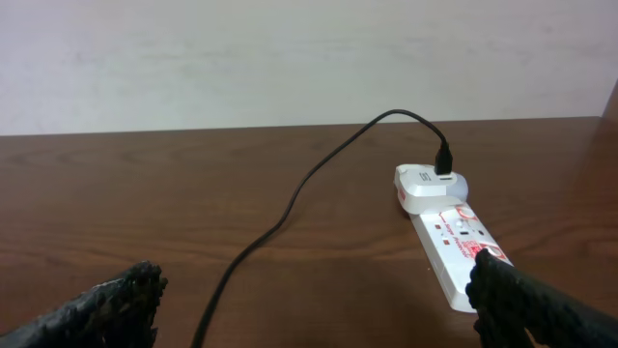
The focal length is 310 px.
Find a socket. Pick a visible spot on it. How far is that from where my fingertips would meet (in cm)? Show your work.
Where the fingertips would meet: at (305, 287), depth ≈ 9.5 cm
Socket: at (451, 243), depth ≈ 30.1 cm
Ahead = object depth − fingertip depth = 30.1 − 9.5 = 20.6 cm
Right of the fingertips ≈ 14.0 cm
Down from the fingertips ≈ 3.3 cm
Straight-line distance = √(ahead² + right² + down²) = √(20.6² + 14.0² + 3.3²) = 25.1 cm
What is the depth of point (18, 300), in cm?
29.8
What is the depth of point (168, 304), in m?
0.286
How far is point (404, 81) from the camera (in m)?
0.581
